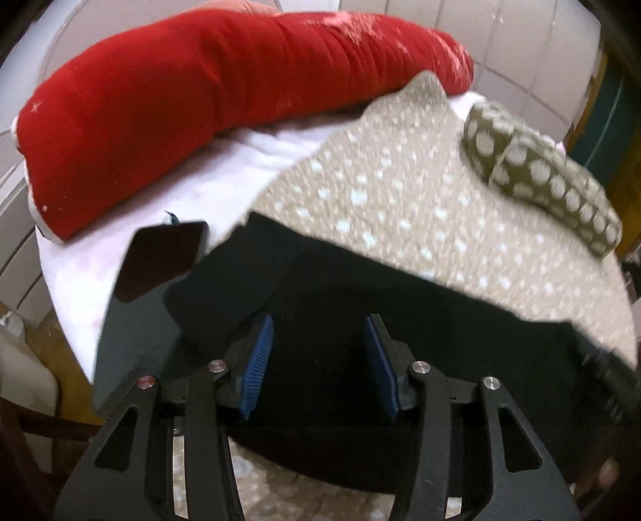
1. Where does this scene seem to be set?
on a bed
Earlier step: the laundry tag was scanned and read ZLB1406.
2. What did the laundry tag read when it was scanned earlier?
ZLB1406
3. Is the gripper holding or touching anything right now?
The jaws are open over the black cloth and don't appear to be gripping anything.
4. For this image, is the camera closer to the black pants at (460, 334) or not, when compared with the beige spotted bedcover at (401, 192)?
yes
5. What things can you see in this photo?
red bolster, green dotted pillow, beige spotted cover, black cloth, dark flat item
